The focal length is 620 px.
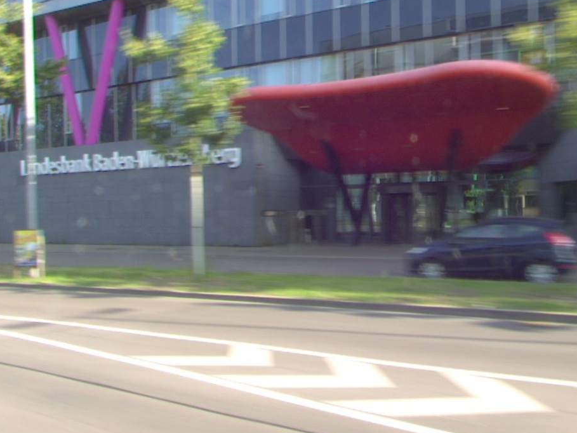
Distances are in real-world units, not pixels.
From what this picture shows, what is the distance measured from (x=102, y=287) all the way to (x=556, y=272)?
9776mm

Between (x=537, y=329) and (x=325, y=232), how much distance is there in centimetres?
2440

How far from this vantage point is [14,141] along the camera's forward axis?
128 feet

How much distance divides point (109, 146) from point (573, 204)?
22.1 metres

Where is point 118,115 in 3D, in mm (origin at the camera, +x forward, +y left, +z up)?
(33940, 8769, 5083)

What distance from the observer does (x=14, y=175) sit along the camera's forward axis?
3643 cm

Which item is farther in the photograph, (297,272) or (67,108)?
(67,108)

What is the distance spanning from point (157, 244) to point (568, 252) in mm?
20661

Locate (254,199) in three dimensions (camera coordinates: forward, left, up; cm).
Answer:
(2741, 138, 73)

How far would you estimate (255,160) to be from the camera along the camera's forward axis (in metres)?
27.4

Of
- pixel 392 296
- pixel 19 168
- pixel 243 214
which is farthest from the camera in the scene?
pixel 19 168

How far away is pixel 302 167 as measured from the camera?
30.5m

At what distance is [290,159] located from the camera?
2967cm

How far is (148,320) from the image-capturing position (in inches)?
374

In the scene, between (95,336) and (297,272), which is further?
(297,272)

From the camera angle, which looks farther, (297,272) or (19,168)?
(19,168)

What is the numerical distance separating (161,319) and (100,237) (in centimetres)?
2439

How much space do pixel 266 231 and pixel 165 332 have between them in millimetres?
19589

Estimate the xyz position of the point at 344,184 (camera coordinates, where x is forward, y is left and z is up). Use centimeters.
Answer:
(2487, -227, 123)

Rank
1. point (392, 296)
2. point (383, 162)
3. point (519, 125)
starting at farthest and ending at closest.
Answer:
point (383, 162), point (519, 125), point (392, 296)

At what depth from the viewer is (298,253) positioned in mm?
22213

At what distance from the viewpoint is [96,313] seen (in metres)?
10.2

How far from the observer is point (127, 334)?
8.40 meters
